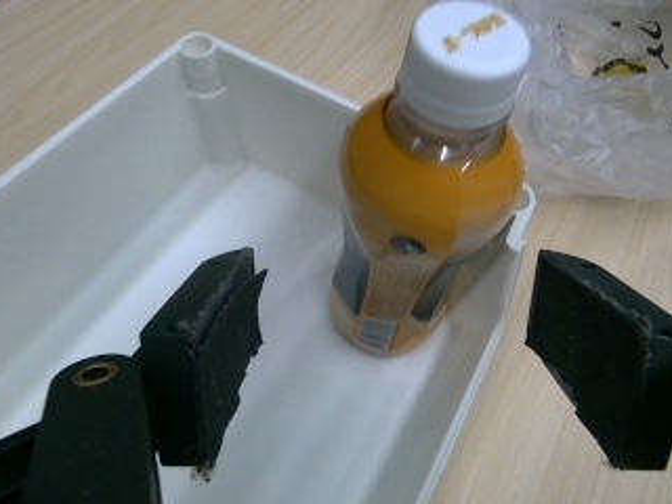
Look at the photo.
**Question:** Determine whether pixel (22, 103) is located at a distance greater than 0.59 m from the camera. Reply YES or NO.
**Answer:** NO

**Question:** Can you tell me whether pixel (534, 465) or pixel (101, 61) is closer to the camera?
**Answer:** pixel (534, 465)

**Question:** Who's closer to the camera, pixel (624, 131) or pixel (536, 34)?
**Answer:** pixel (624, 131)

**Question:** Where along the depth axis is pixel (477, 26), counting from the camera?
**Answer:** 0.108 m

